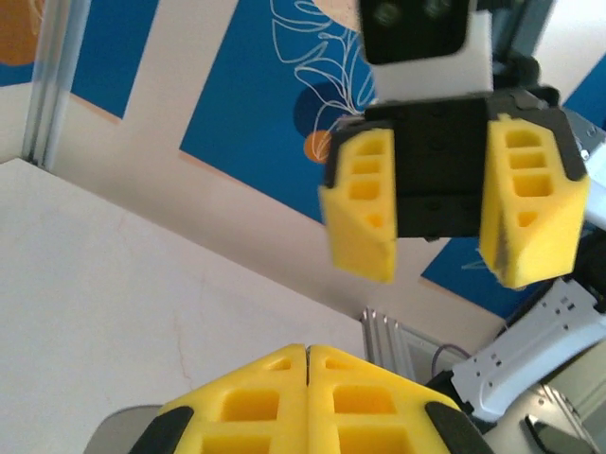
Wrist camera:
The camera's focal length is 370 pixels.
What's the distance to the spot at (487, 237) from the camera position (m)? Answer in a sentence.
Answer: The spot at (487, 237) sits about 0.146 meters away.
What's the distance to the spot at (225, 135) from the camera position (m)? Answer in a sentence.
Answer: The spot at (225, 135) sits about 0.673 meters away.
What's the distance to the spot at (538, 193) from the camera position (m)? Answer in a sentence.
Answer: The spot at (538, 193) sits about 0.120 meters away.
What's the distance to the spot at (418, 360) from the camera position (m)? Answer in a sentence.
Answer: The spot at (418, 360) sits about 0.755 meters away.
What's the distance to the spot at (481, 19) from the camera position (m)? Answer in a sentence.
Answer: The spot at (481, 19) sits about 0.142 meters away.
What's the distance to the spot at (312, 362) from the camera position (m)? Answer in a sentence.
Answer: The spot at (312, 362) sits about 0.080 meters away.
